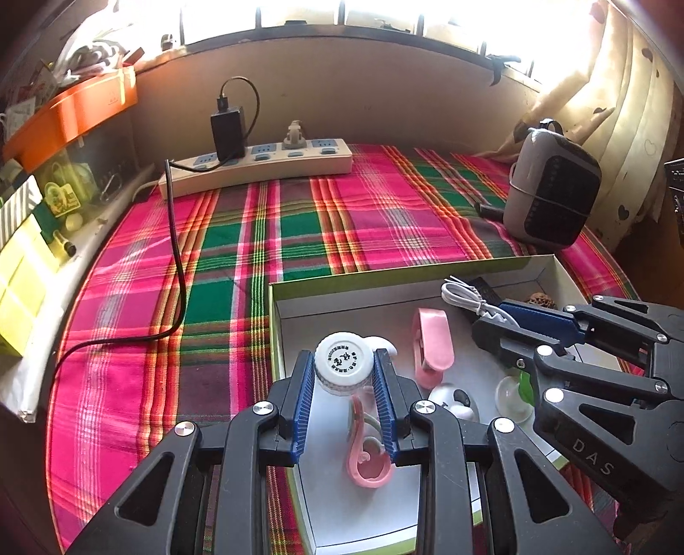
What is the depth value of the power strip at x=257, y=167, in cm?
I'd say 27.8 cm.
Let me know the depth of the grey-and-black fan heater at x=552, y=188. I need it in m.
0.186 m.
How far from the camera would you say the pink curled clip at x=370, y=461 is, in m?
Roughly 0.104 m from the viewpoint.
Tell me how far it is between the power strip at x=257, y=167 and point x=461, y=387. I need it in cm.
30.2 cm or so.
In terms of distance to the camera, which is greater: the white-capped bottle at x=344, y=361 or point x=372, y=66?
Point x=372, y=66, I'd say.
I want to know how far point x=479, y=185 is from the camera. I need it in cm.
Estimated at 33.3 cm.
